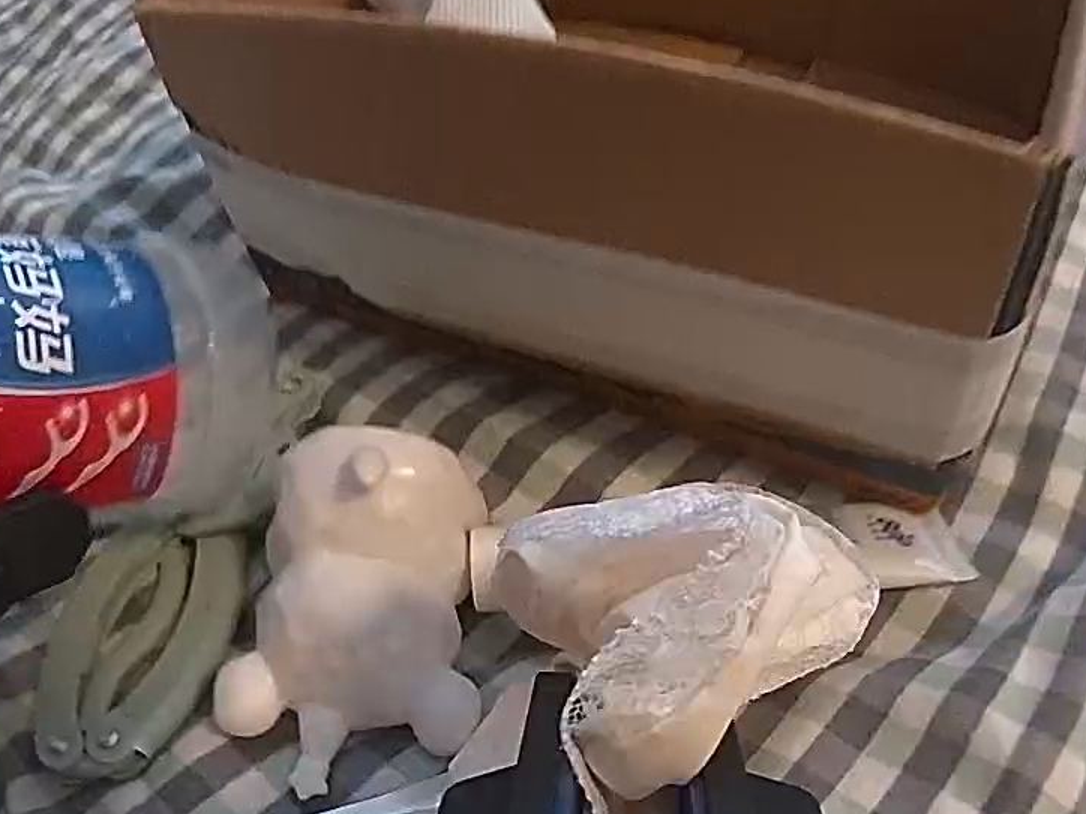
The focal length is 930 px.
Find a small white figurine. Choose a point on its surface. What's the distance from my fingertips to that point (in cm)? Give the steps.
Where the fingertips would meet: at (633, 722), depth ≈ 12.9 cm
Small white figurine: at (356, 625), depth ≈ 17.5 cm
Forward = object depth - fingertip depth = 17.5 - 12.9 = 4.6 cm
Right of the fingertips ≈ -5.4 cm
Down from the fingertips ≈ -0.5 cm
Straight-line distance = sqrt(forward^2 + right^2 + down^2) = sqrt(4.6^2 + (-5.4)^2 + (-0.5)^2) = 7.1 cm
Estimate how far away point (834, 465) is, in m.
0.22
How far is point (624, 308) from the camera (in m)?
0.20
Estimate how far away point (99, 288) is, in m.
0.15
